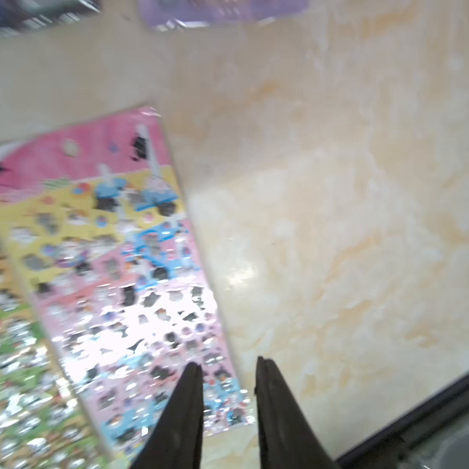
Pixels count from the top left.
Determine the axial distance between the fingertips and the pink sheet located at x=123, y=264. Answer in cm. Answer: 7.2 cm
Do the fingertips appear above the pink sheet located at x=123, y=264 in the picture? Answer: no
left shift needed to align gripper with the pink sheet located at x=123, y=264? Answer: yes
